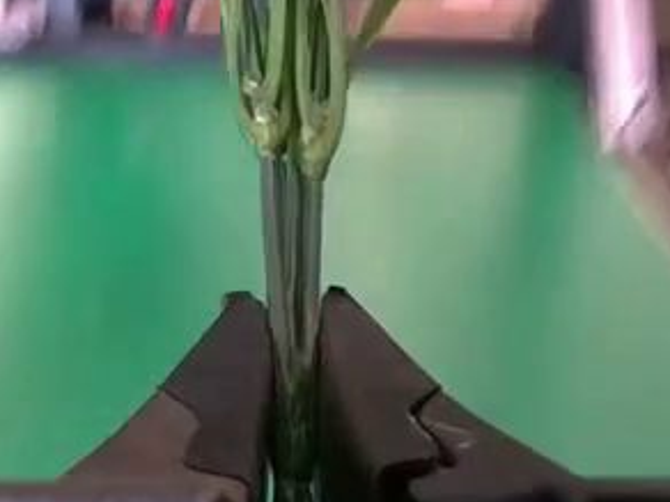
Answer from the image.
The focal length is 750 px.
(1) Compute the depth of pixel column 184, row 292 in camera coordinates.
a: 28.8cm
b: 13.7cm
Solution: a: 28.8cm
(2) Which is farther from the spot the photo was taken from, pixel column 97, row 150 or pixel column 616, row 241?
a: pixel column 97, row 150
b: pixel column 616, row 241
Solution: a: pixel column 97, row 150
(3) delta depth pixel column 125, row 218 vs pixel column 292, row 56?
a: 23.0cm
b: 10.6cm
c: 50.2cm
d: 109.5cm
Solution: a: 23.0cm
